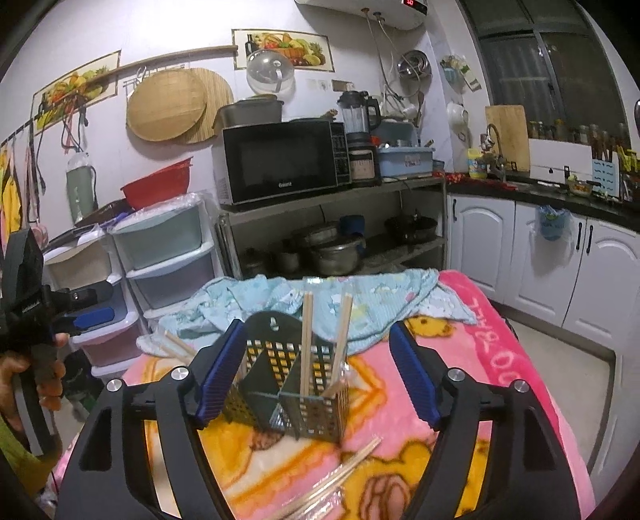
The crumpled light blue cloth at pixel (x=283, y=297) sits 20.6 inches from the camera.
Weighing the microwave at pixel (x=280, y=160) against the dark perforated utensil holder at pixel (x=288, y=384) for camera distance, the nearer is the dark perforated utensil holder.
The distance between the camera and the pink cartoon blanket at pixel (x=480, y=360) comes out to 12.6 inches.
Seen from the camera, the point at (x=233, y=345) lies at a depth of 3.9 inches.
